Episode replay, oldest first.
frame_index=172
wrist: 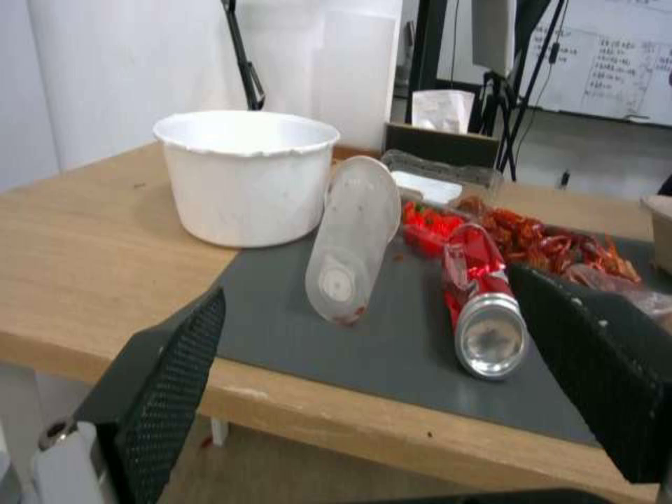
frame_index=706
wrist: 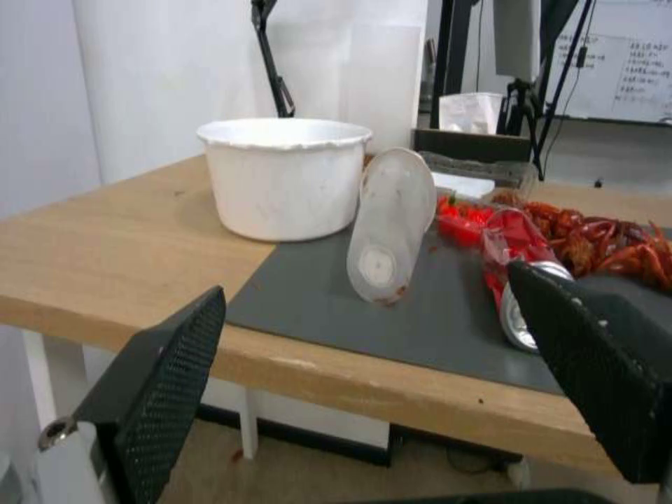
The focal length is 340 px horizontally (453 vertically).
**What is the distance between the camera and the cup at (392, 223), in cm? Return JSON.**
{"estimate_cm": 29.8}

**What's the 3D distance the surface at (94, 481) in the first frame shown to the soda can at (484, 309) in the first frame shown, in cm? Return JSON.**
{"estimate_cm": 24.0}

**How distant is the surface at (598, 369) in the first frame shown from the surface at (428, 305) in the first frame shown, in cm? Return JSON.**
{"estimate_cm": 26.2}

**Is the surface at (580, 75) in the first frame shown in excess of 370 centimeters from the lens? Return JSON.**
{"estimate": false}

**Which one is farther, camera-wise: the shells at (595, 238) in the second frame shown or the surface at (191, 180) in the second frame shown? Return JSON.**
{"estimate": "surface at (191, 180) in the second frame shown"}

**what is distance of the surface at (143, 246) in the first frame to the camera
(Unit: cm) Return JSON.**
{"estimate_cm": 38.4}

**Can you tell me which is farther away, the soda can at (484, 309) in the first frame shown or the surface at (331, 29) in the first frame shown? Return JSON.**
{"estimate": "surface at (331, 29) in the first frame shown"}

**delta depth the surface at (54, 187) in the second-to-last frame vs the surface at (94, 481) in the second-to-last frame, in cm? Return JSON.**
{"estimate_cm": 42.3}

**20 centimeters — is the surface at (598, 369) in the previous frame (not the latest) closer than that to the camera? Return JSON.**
{"estimate": true}

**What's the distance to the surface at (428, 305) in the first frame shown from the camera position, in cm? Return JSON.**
{"estimate_cm": 33.9}

